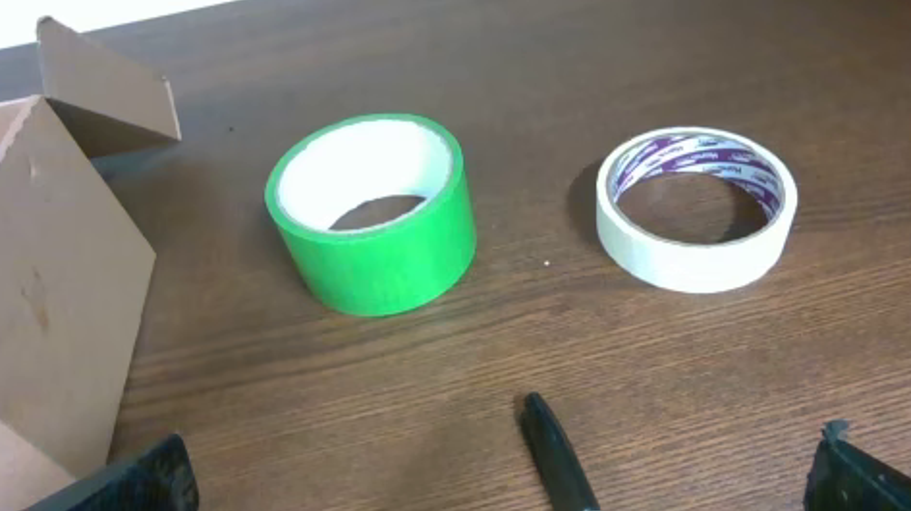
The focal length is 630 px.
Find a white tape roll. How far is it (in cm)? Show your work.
Location: (697, 268)
Edge pixels: (597, 210), (796, 210)
Apparent size = 796 − 597 = 199 px
True size ≈ 8.6 cm
Depth = focal length × true size / apparent size = 630 × 8.6 / 199 = 27.2 cm
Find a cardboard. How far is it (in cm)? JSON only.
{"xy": [20, 251], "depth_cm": 23.2}
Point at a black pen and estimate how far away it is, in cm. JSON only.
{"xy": [560, 473], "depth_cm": 21.6}
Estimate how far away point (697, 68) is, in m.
0.404
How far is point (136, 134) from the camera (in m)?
0.333
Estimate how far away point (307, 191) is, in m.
0.305
